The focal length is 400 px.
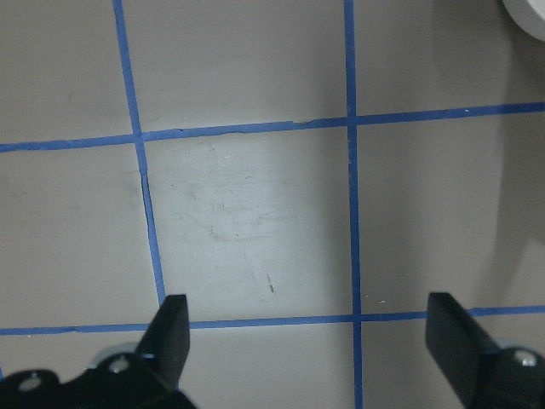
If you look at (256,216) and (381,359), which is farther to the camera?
(381,359)

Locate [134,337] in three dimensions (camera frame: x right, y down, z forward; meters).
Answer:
(-0.186, 0.173, 0.511)

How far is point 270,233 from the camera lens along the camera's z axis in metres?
0.470

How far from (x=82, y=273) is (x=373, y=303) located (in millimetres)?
360

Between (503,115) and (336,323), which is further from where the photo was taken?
(336,323)

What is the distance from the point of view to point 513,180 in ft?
1.451

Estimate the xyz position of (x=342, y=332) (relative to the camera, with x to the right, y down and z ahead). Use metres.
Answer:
(0.079, 0.161, 0.496)

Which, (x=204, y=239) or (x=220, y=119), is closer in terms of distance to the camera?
(x=220, y=119)

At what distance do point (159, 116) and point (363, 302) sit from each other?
32.3 cm

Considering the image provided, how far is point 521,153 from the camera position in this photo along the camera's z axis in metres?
0.435

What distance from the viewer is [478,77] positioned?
1.375 feet

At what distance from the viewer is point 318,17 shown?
1.352ft

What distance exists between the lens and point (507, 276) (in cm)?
47.0

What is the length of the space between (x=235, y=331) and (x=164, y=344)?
41.0cm

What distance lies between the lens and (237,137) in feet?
1.460

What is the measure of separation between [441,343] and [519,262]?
0.406 metres

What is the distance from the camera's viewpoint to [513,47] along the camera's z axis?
411mm

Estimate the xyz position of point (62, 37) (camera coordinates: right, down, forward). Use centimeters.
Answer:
(-23.4, -17.9, 42.7)

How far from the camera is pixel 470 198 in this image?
1.474 ft

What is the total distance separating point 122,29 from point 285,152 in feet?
0.715

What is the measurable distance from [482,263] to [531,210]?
0.266 ft
